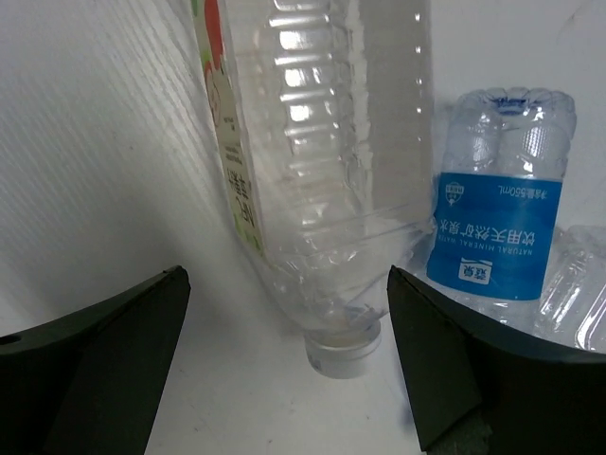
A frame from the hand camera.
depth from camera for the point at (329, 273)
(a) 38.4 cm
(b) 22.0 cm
b
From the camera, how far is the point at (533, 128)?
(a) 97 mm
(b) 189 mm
b
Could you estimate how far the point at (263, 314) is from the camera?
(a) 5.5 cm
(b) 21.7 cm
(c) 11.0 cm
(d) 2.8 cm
b
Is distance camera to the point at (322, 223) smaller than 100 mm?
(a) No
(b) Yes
a
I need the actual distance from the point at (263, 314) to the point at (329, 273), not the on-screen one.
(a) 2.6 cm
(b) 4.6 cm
b
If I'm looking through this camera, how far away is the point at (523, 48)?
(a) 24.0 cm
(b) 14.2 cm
a
